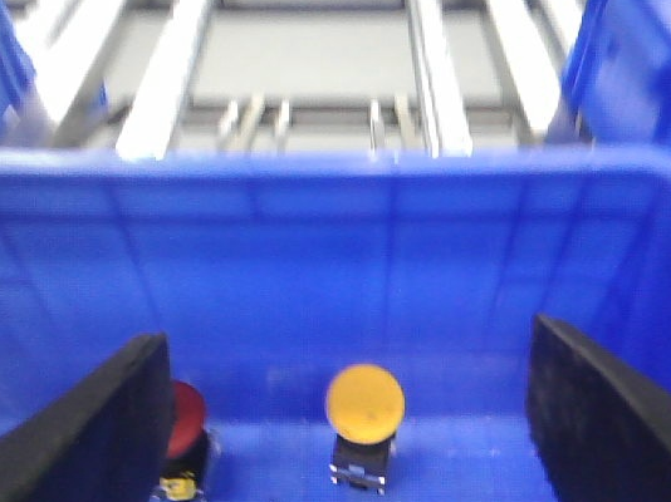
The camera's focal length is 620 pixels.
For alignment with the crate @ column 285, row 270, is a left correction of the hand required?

yes

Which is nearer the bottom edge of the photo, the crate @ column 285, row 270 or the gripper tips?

The gripper tips are closer to the bottom edge than the crate @ column 285, row 270.

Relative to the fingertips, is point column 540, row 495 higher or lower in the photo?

In the photo, point column 540, row 495 appears lower than the fingertips.

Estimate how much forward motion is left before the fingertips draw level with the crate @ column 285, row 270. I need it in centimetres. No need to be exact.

Around 21 centimetres forward.

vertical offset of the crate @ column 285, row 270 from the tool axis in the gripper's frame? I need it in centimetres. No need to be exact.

Move 9 centimetres down.

